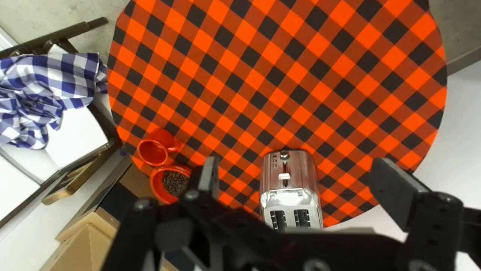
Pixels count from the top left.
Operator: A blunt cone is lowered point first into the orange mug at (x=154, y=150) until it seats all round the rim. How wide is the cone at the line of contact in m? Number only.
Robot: 0.080
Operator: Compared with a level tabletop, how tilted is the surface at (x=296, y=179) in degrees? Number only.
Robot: 82
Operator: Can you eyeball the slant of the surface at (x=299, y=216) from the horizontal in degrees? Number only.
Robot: 6
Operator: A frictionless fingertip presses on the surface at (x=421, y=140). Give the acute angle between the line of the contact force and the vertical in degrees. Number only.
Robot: 0
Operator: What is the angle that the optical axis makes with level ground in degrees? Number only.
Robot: 58
